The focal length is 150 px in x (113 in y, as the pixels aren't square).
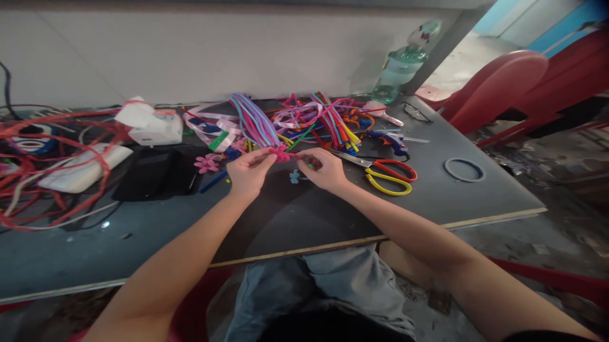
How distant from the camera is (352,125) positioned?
0.471 meters

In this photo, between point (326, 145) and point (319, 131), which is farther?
point (319, 131)

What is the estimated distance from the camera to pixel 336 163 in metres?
0.265

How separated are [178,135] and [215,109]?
26.0cm

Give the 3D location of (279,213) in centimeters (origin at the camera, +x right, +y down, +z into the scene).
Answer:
(-4.4, 10.5, 28.9)

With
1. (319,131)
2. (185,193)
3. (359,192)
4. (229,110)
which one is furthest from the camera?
(229,110)

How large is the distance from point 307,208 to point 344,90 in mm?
567

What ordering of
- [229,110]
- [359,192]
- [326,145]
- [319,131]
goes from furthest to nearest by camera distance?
1. [229,110]
2. [319,131]
3. [326,145]
4. [359,192]

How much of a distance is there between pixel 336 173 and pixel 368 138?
234 millimetres

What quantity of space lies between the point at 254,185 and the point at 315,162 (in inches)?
5.62

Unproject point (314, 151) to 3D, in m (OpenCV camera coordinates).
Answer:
(0.024, -0.055, 0.279)

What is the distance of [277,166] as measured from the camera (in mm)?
352

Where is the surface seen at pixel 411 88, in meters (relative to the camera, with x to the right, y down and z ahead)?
(0.405, -0.413, 0.545)

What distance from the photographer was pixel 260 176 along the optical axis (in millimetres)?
259

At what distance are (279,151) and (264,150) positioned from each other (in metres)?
0.028

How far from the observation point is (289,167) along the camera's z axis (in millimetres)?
347

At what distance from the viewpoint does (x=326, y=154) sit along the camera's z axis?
271mm

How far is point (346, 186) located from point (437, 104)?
1.351m

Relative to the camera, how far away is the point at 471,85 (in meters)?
0.494

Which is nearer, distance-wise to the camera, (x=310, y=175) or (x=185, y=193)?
(x=310, y=175)

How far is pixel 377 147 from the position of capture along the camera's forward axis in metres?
0.403

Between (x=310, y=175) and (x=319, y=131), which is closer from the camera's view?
(x=310, y=175)

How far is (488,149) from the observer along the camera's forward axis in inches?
59.13
